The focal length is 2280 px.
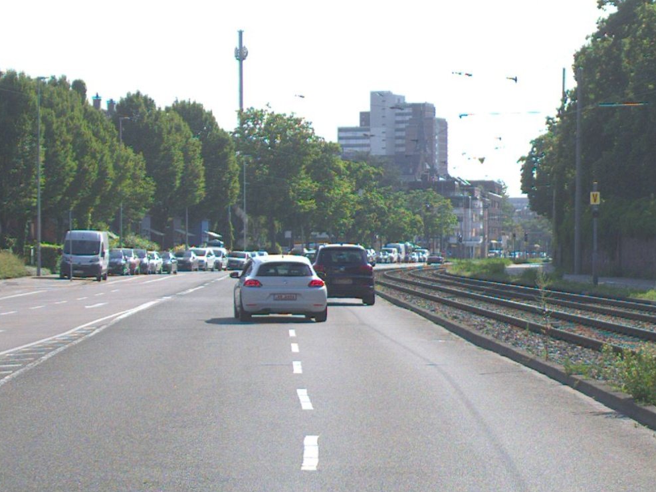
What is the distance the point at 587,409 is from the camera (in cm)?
2091

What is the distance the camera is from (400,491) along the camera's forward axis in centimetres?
1428

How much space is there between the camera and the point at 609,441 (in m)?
17.8

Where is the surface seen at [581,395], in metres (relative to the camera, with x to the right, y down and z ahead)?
(2.57, 1.51, 23.06)

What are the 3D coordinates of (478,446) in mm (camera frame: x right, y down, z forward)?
(1159, 1531, 17507)

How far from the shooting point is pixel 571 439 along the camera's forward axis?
1802 centimetres

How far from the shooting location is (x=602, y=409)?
20906 millimetres

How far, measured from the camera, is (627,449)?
17124mm

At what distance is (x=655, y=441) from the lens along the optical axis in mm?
17857

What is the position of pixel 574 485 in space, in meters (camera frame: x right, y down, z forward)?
(1.60, 1.55, 14.75)

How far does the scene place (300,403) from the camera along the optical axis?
70.8ft

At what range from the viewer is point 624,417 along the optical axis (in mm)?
20211
